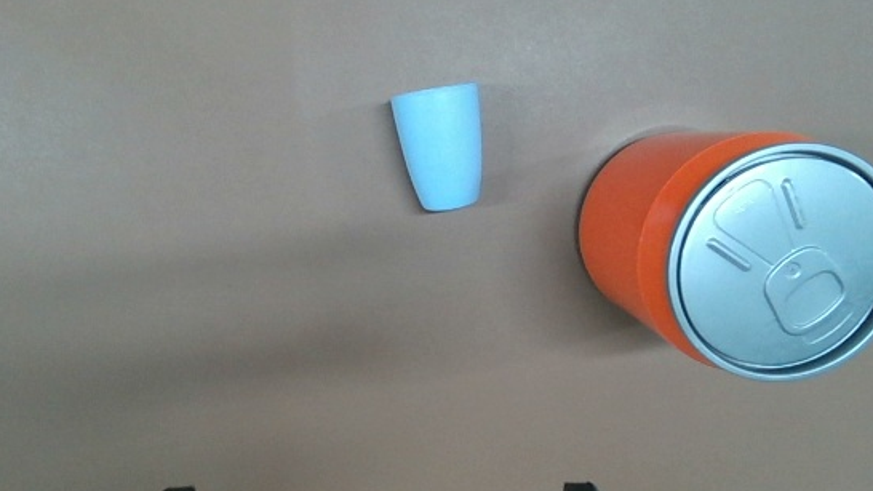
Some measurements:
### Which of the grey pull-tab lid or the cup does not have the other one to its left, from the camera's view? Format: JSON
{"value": "the cup"}

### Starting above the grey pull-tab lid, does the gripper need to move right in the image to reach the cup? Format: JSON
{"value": "no"}

